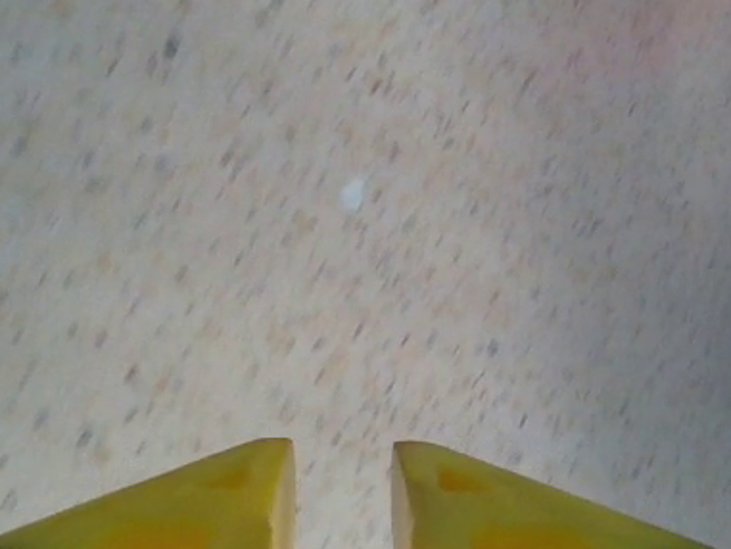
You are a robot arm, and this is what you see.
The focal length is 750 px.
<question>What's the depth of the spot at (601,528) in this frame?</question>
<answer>About 2.9 inches</answer>
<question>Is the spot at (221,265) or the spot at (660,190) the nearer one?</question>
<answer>The spot at (221,265)</answer>
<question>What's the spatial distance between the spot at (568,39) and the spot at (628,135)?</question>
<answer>About 1.9 inches</answer>
